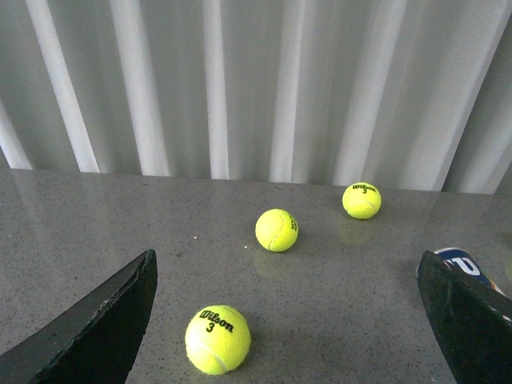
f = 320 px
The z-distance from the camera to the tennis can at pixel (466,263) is 393mm.
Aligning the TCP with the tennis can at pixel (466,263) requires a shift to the right.
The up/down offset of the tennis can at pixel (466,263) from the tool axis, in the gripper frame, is 199mm down.
